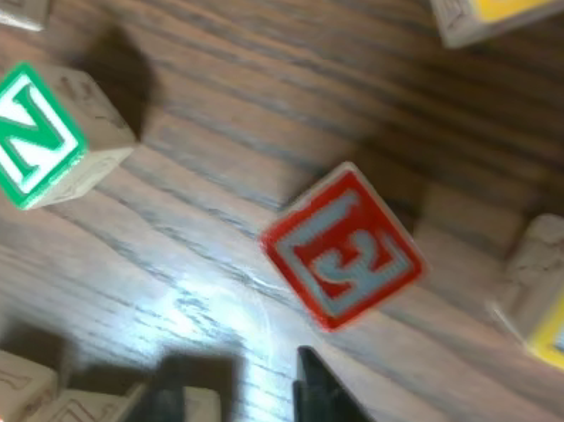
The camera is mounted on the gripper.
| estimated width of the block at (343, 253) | 3 centimeters |
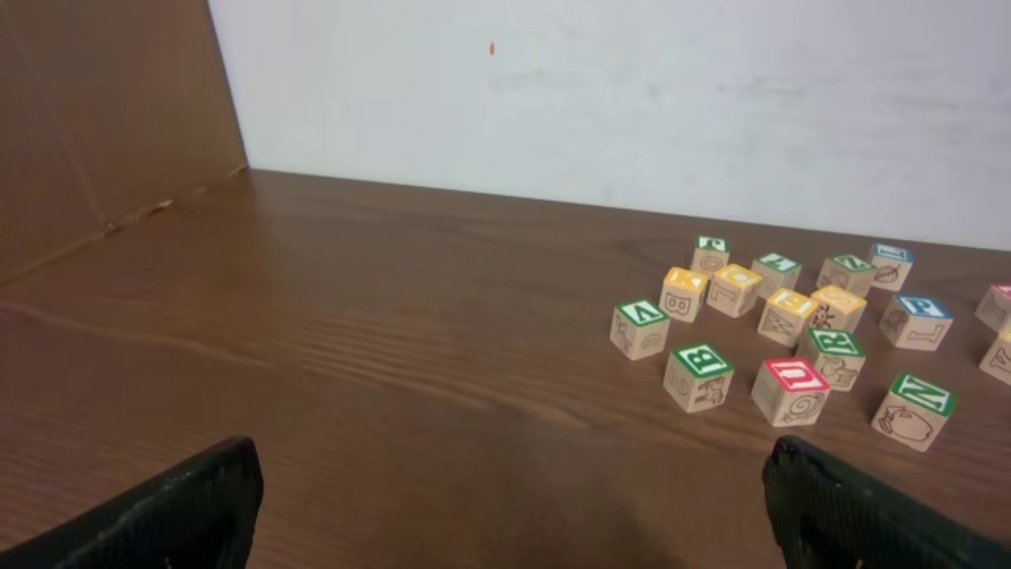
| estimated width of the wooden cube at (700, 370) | 4 centimeters |
